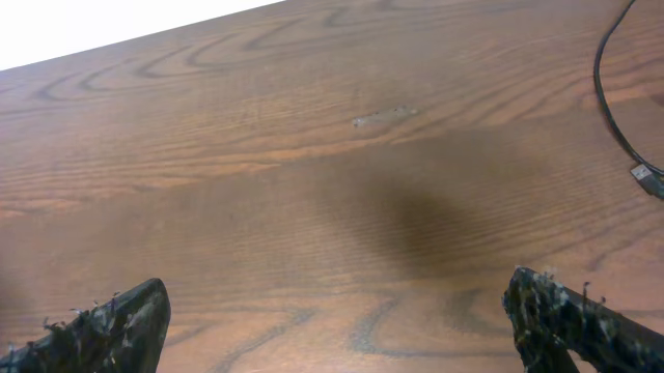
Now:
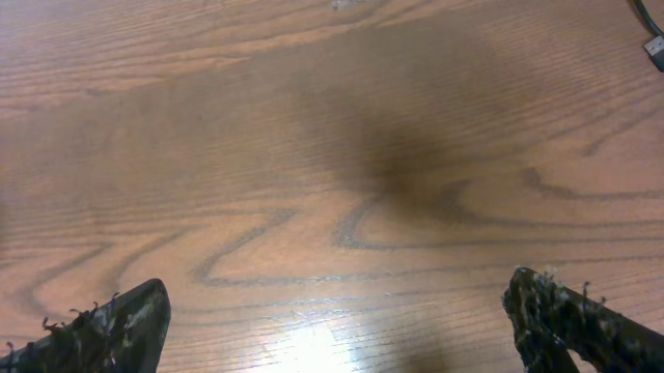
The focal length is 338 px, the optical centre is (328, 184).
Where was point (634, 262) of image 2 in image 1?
out of view
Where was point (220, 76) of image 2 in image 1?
[252, 179]
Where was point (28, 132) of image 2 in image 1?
[77, 220]
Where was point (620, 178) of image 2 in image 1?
[626, 295]
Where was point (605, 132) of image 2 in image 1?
[605, 248]
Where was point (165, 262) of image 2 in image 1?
[187, 357]
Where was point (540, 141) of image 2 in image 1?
[544, 254]
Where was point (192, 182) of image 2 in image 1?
[220, 277]
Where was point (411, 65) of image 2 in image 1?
[423, 178]
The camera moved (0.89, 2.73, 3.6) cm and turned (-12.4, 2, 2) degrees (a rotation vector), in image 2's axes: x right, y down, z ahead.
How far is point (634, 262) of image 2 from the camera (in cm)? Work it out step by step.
Same point in image 1: out of view, so can't triangulate
Estimated depth ≈ 26.0 cm
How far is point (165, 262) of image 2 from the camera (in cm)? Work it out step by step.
Same point in image 1: (187, 357)
Lens distortion: small
With the camera's turn undone = (187, 357) rotated by (12.4, -2, -2) degrees = (190, 279)
Parallax in x = 190 − 165 = 25 px
Pixels from centre = 190 − 328 = -138 px
Depth = (focal length × move right − pixels from centre × move ahead) ÷ parallax = (338 × 0.89 − (-138) × 3.6) ÷ 25 = (300.82 − (-496.8)) ÷ 25 = 797.62 ÷ 25 = 31.9 cm
